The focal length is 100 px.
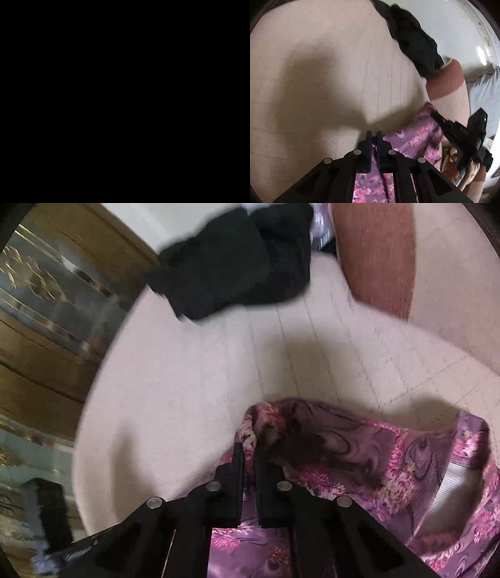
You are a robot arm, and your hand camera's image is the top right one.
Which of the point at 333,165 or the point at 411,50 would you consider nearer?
the point at 333,165

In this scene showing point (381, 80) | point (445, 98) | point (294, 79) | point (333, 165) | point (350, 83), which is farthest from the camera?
point (445, 98)

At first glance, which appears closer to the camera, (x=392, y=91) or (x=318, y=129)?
(x=318, y=129)

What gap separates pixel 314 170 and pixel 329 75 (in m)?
0.121

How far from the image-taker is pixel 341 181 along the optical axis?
0.045m

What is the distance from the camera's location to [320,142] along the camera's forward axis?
10.4 centimetres

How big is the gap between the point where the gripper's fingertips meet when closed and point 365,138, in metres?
0.024

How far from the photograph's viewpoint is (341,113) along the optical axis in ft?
0.421

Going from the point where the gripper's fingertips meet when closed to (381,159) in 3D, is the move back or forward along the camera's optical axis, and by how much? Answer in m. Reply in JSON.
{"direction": "back", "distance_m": 0.057}

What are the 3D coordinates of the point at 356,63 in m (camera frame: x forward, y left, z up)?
(0.155, 0.028, 0.076)

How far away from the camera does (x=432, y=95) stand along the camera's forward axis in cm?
37.4

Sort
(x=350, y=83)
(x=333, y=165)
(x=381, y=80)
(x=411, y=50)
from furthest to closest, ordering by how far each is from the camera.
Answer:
(x=411, y=50) > (x=381, y=80) > (x=350, y=83) > (x=333, y=165)

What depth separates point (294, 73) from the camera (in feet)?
0.302

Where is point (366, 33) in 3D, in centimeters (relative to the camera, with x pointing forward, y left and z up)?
(18.0, 1.7, 17.6)

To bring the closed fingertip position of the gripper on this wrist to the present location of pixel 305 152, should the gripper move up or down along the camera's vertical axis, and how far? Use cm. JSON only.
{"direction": "down", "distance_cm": 2.3}

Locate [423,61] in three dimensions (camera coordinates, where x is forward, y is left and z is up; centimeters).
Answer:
(25.2, -16.3, 14.7)

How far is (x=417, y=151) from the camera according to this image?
19.1 cm

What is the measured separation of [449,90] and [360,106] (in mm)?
405

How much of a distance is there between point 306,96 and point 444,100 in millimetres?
483

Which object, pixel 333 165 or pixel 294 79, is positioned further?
pixel 294 79

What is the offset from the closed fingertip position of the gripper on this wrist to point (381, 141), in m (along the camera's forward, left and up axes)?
(-0.034, -0.009, -0.002)

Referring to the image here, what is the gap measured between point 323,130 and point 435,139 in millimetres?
327

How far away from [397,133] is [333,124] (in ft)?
0.336

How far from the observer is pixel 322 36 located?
0.390ft

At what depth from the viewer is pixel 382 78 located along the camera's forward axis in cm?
18.8

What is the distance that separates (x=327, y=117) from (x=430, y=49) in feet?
1.169

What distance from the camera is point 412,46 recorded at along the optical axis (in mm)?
229
